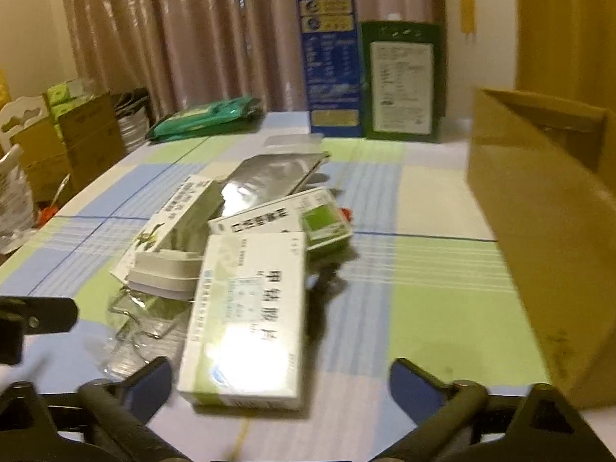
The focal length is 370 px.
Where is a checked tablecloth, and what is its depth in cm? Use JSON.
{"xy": [418, 298], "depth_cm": 27.5}
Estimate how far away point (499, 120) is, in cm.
27.2
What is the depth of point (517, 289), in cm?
26.2
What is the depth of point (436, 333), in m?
0.245
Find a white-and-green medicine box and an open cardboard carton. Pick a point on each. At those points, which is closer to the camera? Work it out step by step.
White-and-green medicine box: pixel (248, 318), depth ≈ 22.3 cm
Open cardboard carton: pixel (574, 230), depth ≈ 16.5 cm
Comparison: 16.5 < 22.3
Closer: open cardboard carton
